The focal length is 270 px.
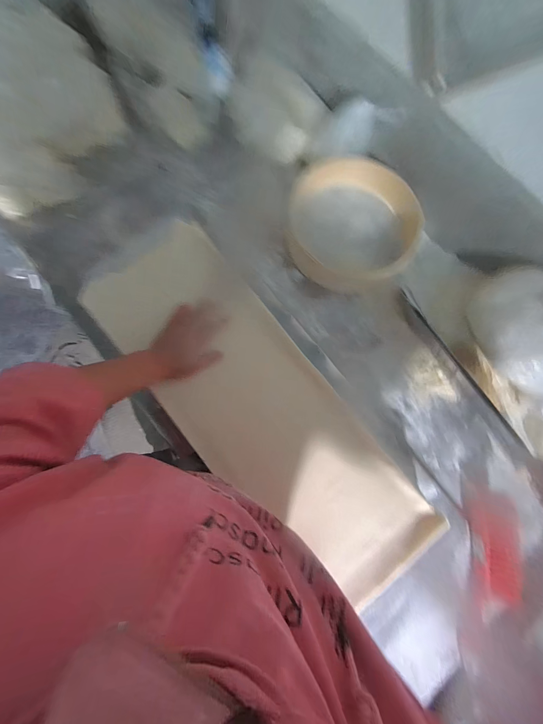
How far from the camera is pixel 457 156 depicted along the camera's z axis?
59.6 cm

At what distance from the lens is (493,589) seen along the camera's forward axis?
0.493m

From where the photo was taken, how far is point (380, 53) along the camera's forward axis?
1.773ft

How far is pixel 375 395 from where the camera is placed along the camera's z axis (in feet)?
1.972

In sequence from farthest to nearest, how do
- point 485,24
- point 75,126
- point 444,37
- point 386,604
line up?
point 75,126, point 386,604, point 444,37, point 485,24

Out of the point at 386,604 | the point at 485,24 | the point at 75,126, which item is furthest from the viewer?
the point at 75,126

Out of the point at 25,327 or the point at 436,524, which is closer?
the point at 436,524

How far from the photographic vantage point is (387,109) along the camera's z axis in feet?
1.912

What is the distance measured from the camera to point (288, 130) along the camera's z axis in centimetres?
66.0

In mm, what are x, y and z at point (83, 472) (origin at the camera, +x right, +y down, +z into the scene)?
(-144, 85, 205)

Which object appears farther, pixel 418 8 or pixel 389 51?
pixel 389 51

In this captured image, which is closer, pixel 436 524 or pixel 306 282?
pixel 436 524

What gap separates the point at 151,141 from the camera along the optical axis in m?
0.666

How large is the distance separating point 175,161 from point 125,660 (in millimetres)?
873

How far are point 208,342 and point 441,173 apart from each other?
2.258 feet

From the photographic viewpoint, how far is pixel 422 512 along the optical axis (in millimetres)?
450

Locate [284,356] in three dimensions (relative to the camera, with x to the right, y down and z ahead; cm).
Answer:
(2.4, -1.1, 49.9)

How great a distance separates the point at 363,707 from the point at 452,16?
74.4 cm

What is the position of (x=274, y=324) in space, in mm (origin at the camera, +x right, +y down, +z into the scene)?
(5, -69, 499)

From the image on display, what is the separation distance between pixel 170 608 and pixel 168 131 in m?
0.882

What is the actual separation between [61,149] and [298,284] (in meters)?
0.638

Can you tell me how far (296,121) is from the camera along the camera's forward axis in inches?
25.99

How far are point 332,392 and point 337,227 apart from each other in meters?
0.437
